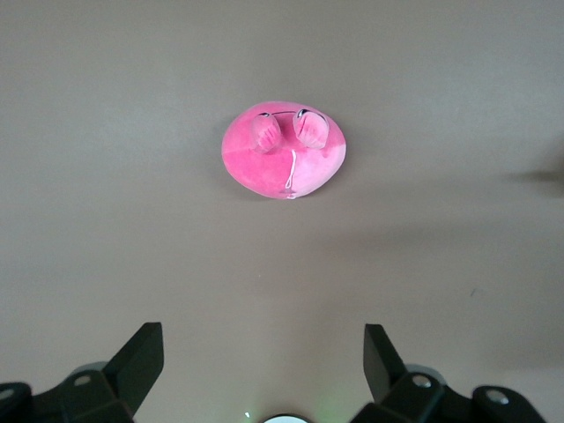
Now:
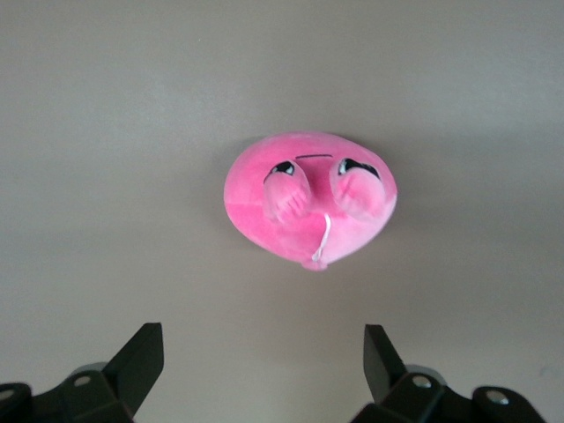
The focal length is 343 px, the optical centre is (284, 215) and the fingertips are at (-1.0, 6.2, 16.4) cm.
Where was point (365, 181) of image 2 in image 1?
[313, 118]
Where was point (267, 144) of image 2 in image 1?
[252, 109]
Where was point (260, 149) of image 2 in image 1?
[247, 112]
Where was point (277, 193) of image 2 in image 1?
[257, 126]
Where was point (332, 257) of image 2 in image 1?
[300, 187]
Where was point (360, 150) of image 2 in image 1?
[316, 110]
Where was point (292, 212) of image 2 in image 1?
[268, 139]
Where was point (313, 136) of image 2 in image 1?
[283, 101]
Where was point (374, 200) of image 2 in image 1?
[320, 128]
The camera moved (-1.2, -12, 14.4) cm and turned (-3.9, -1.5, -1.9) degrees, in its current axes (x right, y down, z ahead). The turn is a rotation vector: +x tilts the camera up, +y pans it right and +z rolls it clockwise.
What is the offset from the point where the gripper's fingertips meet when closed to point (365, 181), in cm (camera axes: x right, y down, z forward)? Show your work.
Same point in image 1: (313, 118)
Lens distortion: small
With the camera's turn undone = (313, 118) rotated by (3.9, 1.5, 1.9) degrees = (326, 93)
Parallax in y = 93 - 181 = -88 px
Pixels from centre = 93 - 215 = -122 px
Depth = (focal length · move down - pixels from centre · move ahead) / parallax = (343 · (-12) - (-122) · 14.4) / (-88) = (-4116 - (-1756.8)) / (-88) = -2359.2 / (-88) = 26.8 cm
Right of the camera = (x - centre x) · depth / focal length = (365 - 284) · 26.8 / 343 = 6.3 cm
Down from the camera = (y - centre y) · depth / focal length = (181 - 215) · 26.8 / 343 = -2.7 cm
Offset = (right, down, depth) - fingertips = (6.3, -2.7, 26.8) - (-1.0, 6.2, 16.4) = (7.3, -8.9, 10.4) cm
Between the fingers? no
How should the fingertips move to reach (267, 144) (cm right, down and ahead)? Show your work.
Same point in image 1: (252, 109)
Lens distortion: small
With the camera's turn undone = (252, 109) rotated by (3.9, 1.5, 1.9) degrees = (264, 82)
Parallax in y = 82 - 144 = -62 px
Pixels from centre = 82 - 215 = -133 px
Depth = (focal length · move down - pixels from centre · move ahead) / parallax = (343 · (-12) - (-133) · 14.4) / (-62) = (-4116 - (-1915.2)) / (-62) = -2200.8 / (-62) = 35.5 cm
Right of the camera = (x - centre x) · depth / focal length = (267 - 284) · 35.5 / 343 = -1.8 cm
Down from the camera = (y - centre y) · depth / focal length = (144 - 215) · 35.5 / 343 = -7.3 cm
Offset = (right, down, depth) - fingertips = (-1.8, -7.3, 35.5) - (-1.0, 6.2, 16.4) = (-0.8, -13.5, 19.1) cm
Between the fingers? no
